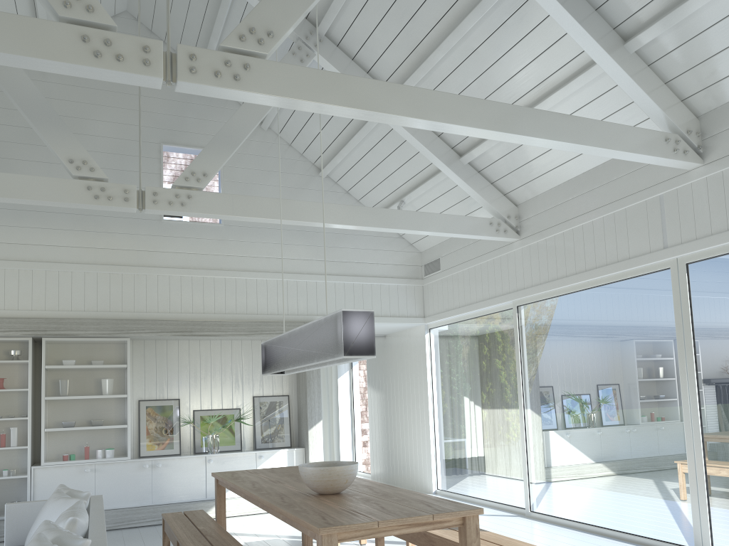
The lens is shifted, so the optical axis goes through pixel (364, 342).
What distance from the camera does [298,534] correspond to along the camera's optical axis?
649 cm

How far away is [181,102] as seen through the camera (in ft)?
26.3

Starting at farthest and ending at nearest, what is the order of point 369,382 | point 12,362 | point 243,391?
1. point 369,382
2. point 243,391
3. point 12,362

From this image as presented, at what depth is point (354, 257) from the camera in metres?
8.73

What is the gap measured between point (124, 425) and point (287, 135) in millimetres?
4258

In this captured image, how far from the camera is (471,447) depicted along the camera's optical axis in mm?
8068

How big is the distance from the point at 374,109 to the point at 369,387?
7451 millimetres

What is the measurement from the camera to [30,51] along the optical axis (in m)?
3.07

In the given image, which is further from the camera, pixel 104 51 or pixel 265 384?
pixel 265 384

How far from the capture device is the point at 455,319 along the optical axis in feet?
27.6

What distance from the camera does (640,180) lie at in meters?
5.48

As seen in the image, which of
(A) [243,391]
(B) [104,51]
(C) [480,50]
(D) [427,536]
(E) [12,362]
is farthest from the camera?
(A) [243,391]

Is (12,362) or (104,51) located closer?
(104,51)

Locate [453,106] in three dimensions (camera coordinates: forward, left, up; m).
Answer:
(4.03, -0.57, 1.51)

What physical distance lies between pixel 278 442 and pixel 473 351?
9.29ft

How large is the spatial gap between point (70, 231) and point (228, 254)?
1843 mm

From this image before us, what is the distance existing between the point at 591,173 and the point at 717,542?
11.2 feet

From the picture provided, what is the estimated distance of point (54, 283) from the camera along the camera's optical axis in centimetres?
721

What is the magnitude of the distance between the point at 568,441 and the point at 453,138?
11.1 feet

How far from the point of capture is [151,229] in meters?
7.70

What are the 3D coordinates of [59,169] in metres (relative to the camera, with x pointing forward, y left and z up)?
(7.35, 3.57, 2.02)

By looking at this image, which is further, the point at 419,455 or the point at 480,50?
the point at 419,455

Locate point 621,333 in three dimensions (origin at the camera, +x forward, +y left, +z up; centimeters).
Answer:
(572, -234, 8)
